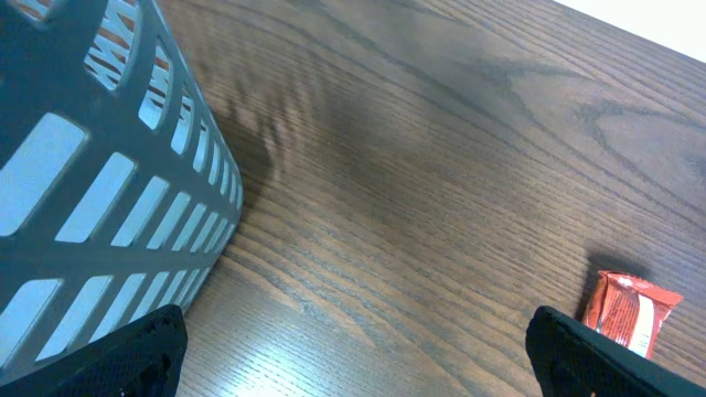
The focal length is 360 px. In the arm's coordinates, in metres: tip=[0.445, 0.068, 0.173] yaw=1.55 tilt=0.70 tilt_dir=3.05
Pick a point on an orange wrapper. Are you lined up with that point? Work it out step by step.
Orange wrapper: pixel (631, 304)
Spot straight below the gripper: (339, 302)
Offset right in the picture ≈ 0.200 m
Offset up in the picture ≈ 0.000 m
Picture right, in the arm's axes = (cos(yaw), sin(yaw)) = (cos(1.55), sin(1.55)) = (0.021, 1.000)
Picture up, in the arm's axes = (-sin(yaw), cos(yaw)) = (-1.000, 0.021)
Move = offset right · picture right + offset up · picture up = 0.200 · (0.021, 1.000) + 0.000 · (-1.000, 0.021) = (0.004, 0.200) m
Target = tip + move = (0.445, 0.068) + (0.004, 0.200) = (0.449, 0.268) m
Length of the move = √(0.004² + 0.200²) = 0.200 m
Lined up (within 0.02 m)? 0.200 ≥ 0.02, so no
